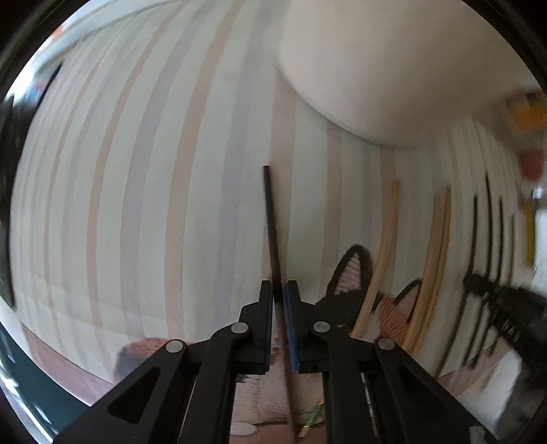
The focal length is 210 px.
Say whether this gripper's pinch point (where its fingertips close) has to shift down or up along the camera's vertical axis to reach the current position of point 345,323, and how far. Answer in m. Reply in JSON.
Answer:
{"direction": "down", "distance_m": 0.021}

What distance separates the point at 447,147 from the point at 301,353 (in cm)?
19.4

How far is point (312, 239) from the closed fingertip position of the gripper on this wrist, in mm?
40

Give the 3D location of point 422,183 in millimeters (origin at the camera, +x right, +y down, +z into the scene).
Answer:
(107, -35, 123)

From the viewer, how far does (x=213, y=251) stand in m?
0.11

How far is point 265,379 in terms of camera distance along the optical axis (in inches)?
4.29

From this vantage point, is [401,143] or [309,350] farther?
[401,143]

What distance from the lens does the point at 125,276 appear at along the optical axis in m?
0.10

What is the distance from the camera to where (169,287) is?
104 mm

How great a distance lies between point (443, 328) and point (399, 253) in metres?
0.10

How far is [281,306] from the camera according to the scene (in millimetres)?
112

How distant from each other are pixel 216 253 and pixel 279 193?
47 mm

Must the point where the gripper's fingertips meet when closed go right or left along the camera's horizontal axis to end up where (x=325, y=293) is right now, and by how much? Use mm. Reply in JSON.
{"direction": "right", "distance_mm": 29}

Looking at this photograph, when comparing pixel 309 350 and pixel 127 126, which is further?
pixel 127 126

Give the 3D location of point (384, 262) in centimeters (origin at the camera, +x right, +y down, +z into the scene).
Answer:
(6.7, 2.0, 11.7)

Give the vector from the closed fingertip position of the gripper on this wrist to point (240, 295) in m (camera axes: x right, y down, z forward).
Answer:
(-0.019, 0.000, -0.022)

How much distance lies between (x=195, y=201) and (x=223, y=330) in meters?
0.07

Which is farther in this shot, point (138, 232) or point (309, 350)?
point (138, 232)

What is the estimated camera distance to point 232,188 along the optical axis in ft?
0.36

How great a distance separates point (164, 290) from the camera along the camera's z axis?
104 mm

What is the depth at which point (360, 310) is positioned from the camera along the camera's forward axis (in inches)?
4.55

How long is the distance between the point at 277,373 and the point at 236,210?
0.336 feet

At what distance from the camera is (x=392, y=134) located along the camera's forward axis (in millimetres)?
115

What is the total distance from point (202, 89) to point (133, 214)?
90mm

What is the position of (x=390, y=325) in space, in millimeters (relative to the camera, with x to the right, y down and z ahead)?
(78, 64, 117)
